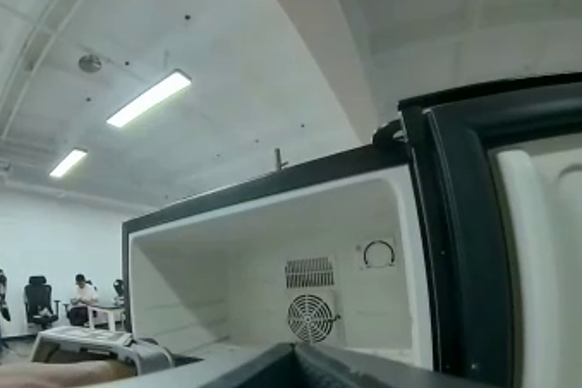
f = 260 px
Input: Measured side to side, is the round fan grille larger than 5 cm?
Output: Yes
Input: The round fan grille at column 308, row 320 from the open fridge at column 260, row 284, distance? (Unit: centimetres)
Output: I'd say 11.5 cm.
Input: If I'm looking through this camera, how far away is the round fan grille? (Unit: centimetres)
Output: About 40.0 cm from the camera.
